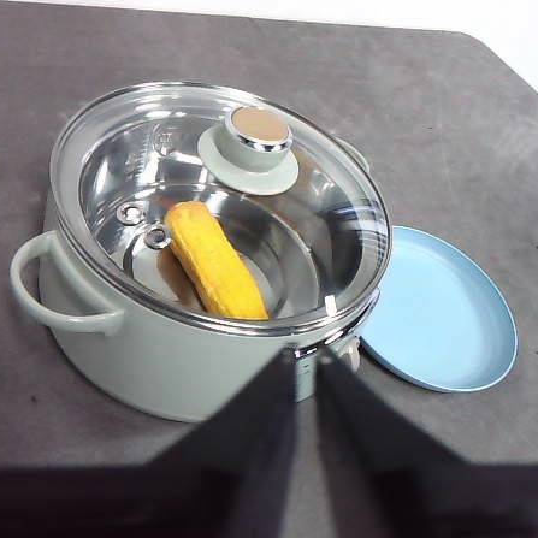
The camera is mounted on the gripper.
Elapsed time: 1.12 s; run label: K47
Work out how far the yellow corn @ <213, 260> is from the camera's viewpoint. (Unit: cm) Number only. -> 40.2
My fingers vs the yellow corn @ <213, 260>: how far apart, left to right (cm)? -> 6.8 left
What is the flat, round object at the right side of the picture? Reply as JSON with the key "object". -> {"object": "plate"}
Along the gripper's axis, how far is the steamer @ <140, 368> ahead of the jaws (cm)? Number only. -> 18.0
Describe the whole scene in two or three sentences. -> A pale green pot with a clear lid sits on a dark grey surface, with a long yellow item that looks like corn visible inside. A light blue plate lies to the right of the pot. The dark fingers of a gripper reach in from the bottom of the picture.
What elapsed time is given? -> The elapsed time is 1.12 s.
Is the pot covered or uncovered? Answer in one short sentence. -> The pot is covered with a clear lid.
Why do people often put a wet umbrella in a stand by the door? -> It keeps the dripping water from getting all over the floor.
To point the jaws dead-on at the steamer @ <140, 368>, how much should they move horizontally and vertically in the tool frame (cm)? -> 10.4 left, 11.8 down
